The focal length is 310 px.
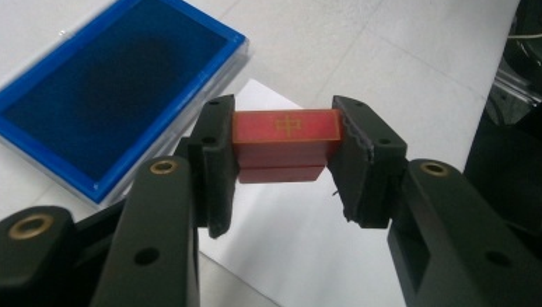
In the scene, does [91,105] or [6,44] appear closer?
[91,105]

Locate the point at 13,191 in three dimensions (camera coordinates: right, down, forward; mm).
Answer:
(-134, 20, 153)

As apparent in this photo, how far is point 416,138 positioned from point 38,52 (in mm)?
252

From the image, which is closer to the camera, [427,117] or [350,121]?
[350,121]

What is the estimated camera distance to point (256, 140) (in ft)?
0.259

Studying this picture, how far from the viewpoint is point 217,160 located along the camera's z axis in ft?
0.233

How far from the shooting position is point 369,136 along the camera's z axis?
2.85 inches

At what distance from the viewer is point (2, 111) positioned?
0.153 metres

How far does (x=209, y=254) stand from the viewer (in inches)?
6.12

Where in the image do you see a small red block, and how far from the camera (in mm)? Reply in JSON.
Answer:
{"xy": [285, 143], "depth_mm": 80}

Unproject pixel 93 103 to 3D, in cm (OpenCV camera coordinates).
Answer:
(-9.8, -2.8, 16.4)

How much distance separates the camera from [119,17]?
0.621 feet

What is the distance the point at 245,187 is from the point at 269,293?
5.7 centimetres

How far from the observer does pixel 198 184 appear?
0.075 m

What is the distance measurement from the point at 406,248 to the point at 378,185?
1.5 centimetres

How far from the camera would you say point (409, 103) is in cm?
21.7

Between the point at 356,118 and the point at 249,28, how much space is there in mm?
166

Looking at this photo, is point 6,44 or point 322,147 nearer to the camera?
point 322,147
